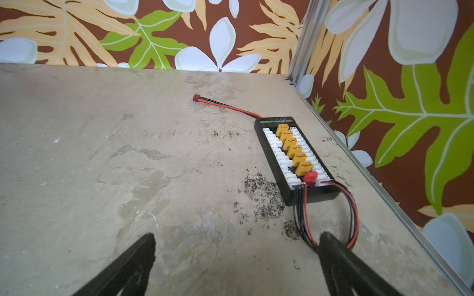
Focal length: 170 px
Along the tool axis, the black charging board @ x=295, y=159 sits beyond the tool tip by 124 millimetres.
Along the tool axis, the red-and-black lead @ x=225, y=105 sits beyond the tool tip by 251 millimetres.
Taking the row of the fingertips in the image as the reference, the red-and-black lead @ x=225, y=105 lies above it.
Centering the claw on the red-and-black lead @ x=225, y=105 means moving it 22 millimetres left and 13 millimetres up.
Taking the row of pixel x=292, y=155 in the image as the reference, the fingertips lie below it.
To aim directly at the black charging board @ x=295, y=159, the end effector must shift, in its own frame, down.
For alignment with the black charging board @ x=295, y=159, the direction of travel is right.
